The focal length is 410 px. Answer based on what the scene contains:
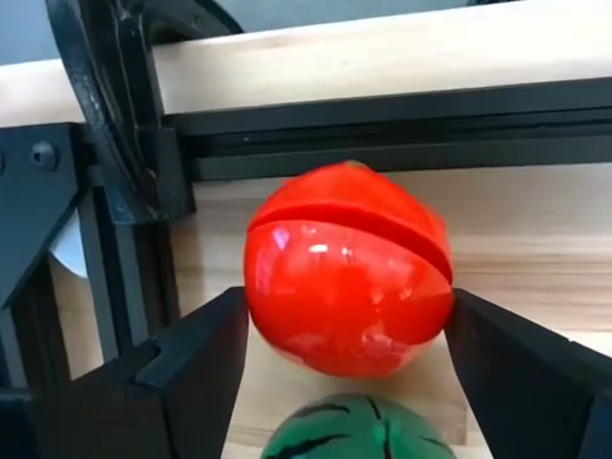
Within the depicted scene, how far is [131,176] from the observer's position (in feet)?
0.366

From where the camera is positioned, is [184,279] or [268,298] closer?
[268,298]

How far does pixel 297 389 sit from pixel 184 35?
0.426ft

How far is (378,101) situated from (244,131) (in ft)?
0.124

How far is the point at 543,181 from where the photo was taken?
0.120m

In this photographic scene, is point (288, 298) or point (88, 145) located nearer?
point (288, 298)

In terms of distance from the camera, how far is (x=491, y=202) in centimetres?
12.5

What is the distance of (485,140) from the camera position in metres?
0.107

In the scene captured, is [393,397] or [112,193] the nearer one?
[112,193]

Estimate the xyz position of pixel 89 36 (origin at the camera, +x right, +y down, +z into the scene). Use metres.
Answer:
(-0.053, -0.047, 0.100)

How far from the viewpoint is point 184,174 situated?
118 millimetres

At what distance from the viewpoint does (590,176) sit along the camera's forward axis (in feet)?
0.385

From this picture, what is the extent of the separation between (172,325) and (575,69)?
0.405ft

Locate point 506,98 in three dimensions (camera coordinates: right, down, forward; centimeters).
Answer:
(5.0, -3.3, 10.2)

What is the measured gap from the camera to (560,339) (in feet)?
0.245

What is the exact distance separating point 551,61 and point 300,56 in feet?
0.237

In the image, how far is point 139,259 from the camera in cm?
13.4
